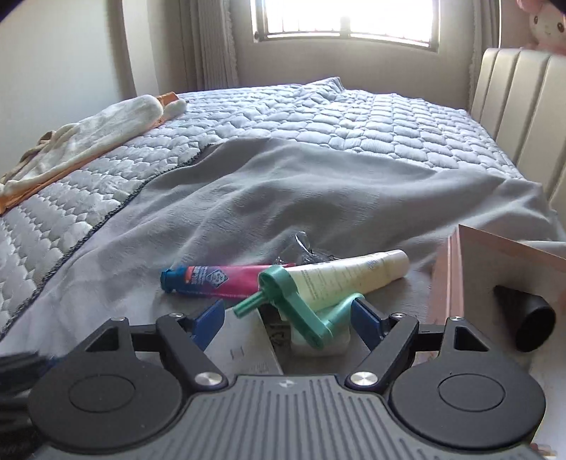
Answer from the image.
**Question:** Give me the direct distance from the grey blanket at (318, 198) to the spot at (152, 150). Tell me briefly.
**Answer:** Straight line: 0.508 metres.

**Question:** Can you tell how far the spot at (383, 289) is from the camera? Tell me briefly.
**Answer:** Estimated at 0.227 metres.

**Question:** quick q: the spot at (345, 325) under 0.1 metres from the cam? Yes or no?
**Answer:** no

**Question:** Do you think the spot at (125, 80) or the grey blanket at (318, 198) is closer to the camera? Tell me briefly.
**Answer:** Closer: the grey blanket at (318, 198)

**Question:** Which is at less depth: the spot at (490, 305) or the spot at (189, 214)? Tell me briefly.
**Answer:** Closer: the spot at (490, 305)

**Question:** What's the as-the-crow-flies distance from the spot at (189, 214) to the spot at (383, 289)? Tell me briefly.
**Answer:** Best guess: 0.232 metres.

